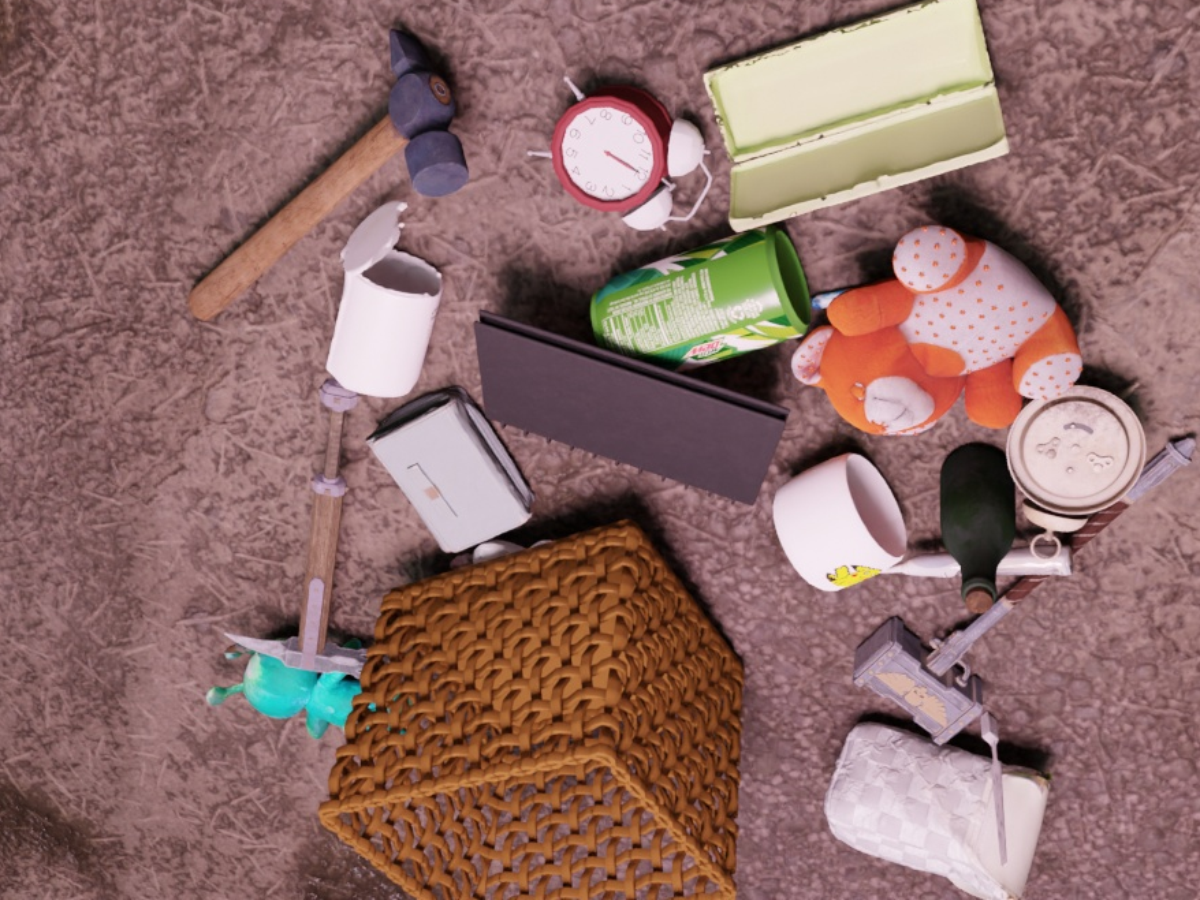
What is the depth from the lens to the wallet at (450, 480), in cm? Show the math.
Edge pixels: (409, 401), (504, 534)
Actual span across the view ≈ 13.8 cm
Apparent span = √((504 − 409)² + (534 − 401)²) = 163 px
Focal length ≈ 1250 px
Distance = focal length × actual span ÷ apparent span = 1250 × 13.8 ÷ 163 = 105.8 cm
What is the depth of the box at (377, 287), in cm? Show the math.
Edge pixels: (401, 201), (373, 397)
Actual span across the view ≈ 15.3 cm
Apparent span = √((401 − 373)² + (397 − 201)²) = 198 px
Distance = focal length × actual span ÷ apparent span = 1250 × 15.3 ÷ 198 = 96.6 cm
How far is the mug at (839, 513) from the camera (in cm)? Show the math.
Edge pixels: (811, 467), (865, 580)
Actual span across the view ≈ 9.7 cm
Apparent span = √((865 − 811)² + (580 − 467)²) = 125 px
Distance = focal length × actual span ÷ apparent span = 1250 × 9.7 ÷ 125 = 97.0 cm
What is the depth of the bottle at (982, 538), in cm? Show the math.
Edge pixels: (977, 441), (977, 614)
Actual span across the view ≈ 12.3 cm
Apparent span = 614 − 441 = 173 px
Distance = focal length × actual span ÷ apparent span = 1250 × 12.3 ÷ 173 = 88.9 cm
